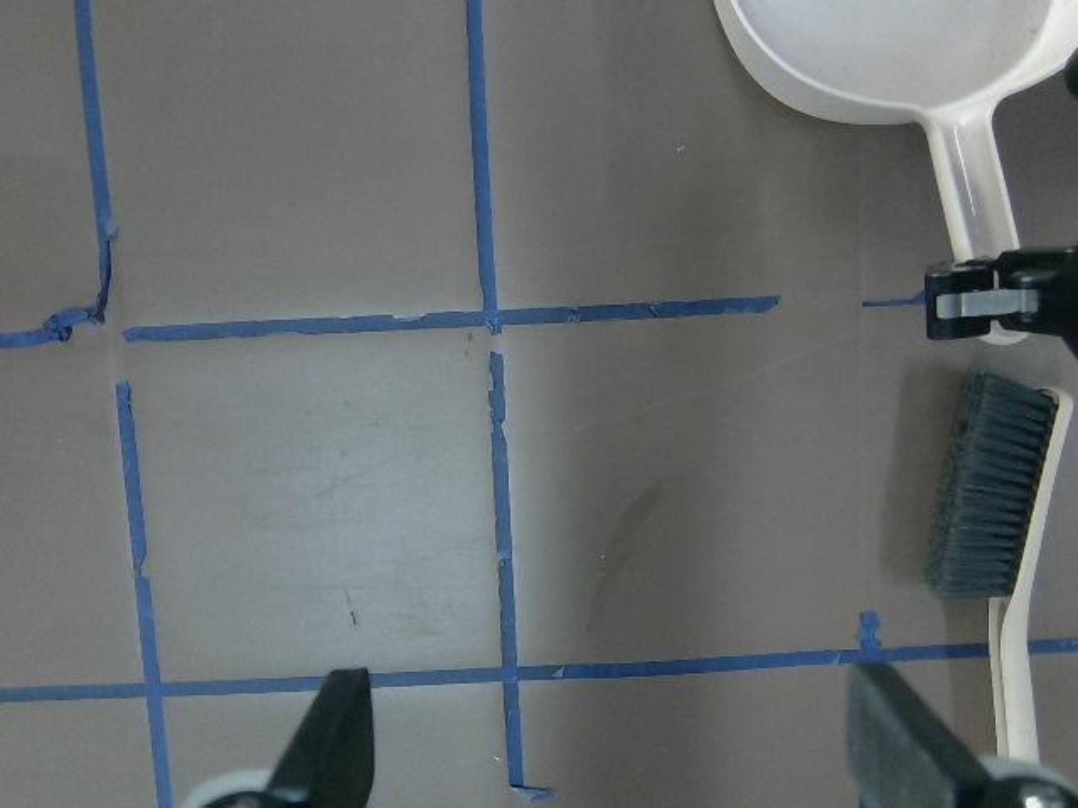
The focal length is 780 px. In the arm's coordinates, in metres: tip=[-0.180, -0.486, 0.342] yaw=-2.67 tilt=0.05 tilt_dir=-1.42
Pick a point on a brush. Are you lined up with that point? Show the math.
Brush: at (1001, 467)
Going straight down, the gripper lands at: (559, 459)
Error right in the picture ≈ 0.283 m
Error up in the picture ≈ -0.012 m
Picture right, in the arm's axes = (cos(yaw), sin(yaw)) = (cos(-2.67), sin(-2.67)) = (-0.891, -0.454)
Picture up, in the arm's axes = (-sin(yaw), cos(yaw)) = (0.454, -0.891)
Move = error right × picture right + error up × picture up = 0.283 × (-0.891, -0.454) + (-0.012) × (0.454, -0.891) = (-0.258, -0.118) m
Goal = tip + move = (-0.180, -0.486) + (-0.258, -0.118) = (-0.438, -0.604) m
Distance to move = √((-0.258)² + (-0.118)²) = 0.284 m
Lined up (within 0.02 m)? 0.284 ≥ 0.02, so no
